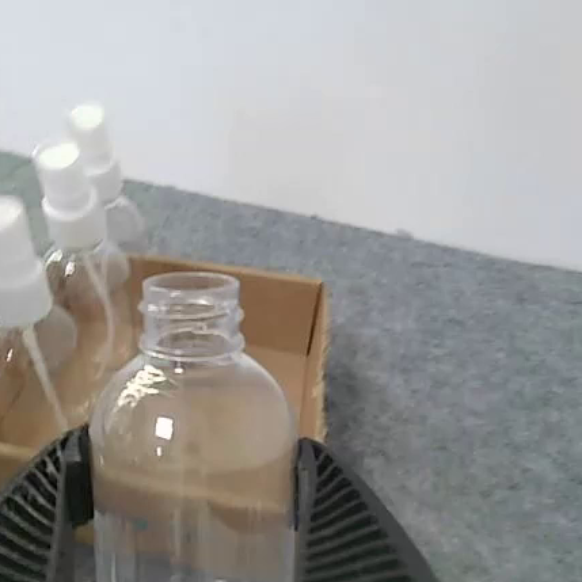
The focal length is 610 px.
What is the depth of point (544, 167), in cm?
41.3
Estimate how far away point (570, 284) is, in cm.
43.4
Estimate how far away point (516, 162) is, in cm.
41.7
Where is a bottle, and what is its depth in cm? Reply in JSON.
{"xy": [193, 423], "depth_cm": 11.3}
